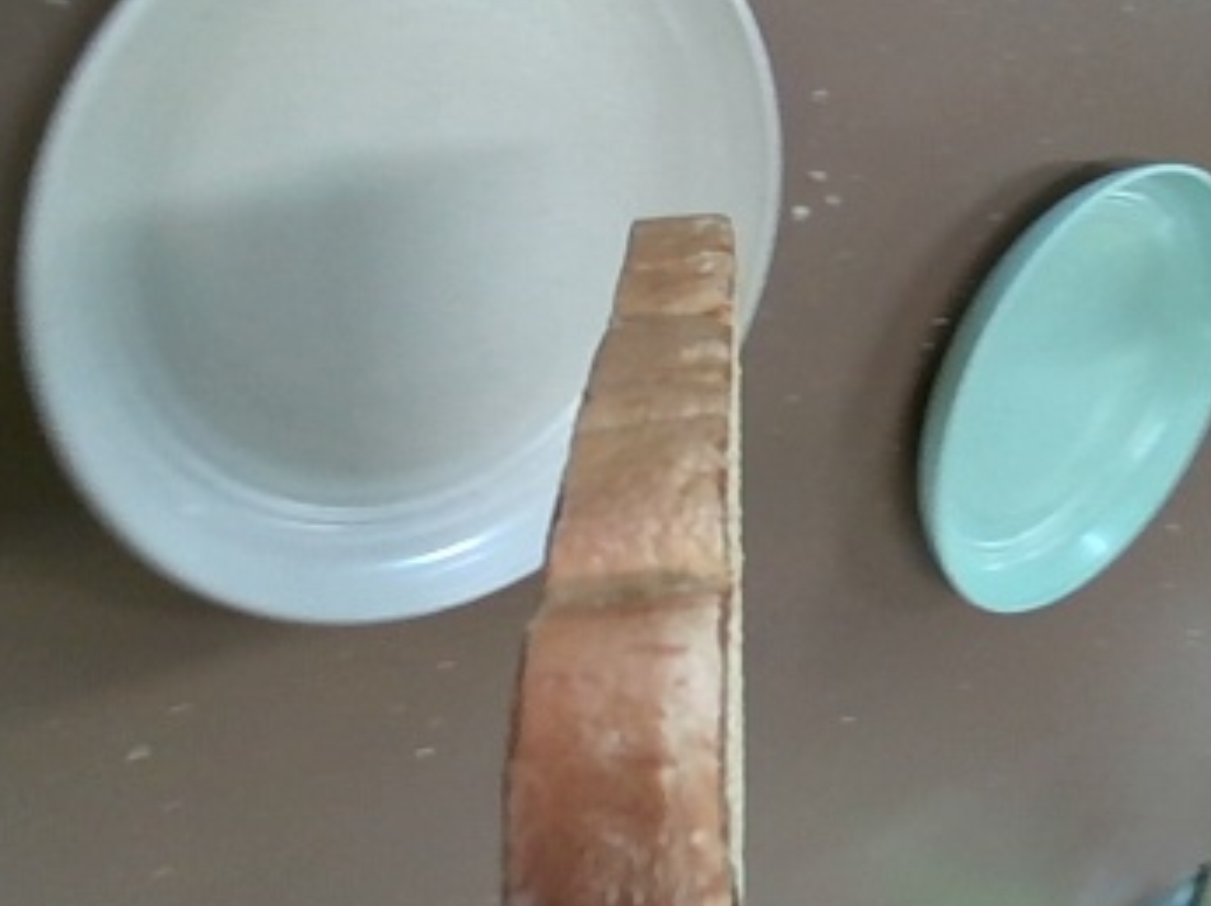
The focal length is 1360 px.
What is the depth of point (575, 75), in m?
0.352
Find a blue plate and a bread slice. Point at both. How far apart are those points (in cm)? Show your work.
Blue plate: pixel (1086, 365), depth ≈ 58.0 cm
Bread slice: pixel (628, 697), depth ≈ 11.5 cm
Gap in the image plane ≈ 16.5 cm
Depth gap = 58.0 - 11.5 = 46.5 cm
Total distance = √(gap in the image plane² + depth gap²) = √(16.5² + 46.5²) = 49.3 cm
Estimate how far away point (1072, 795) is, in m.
0.780
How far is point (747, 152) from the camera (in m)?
0.386
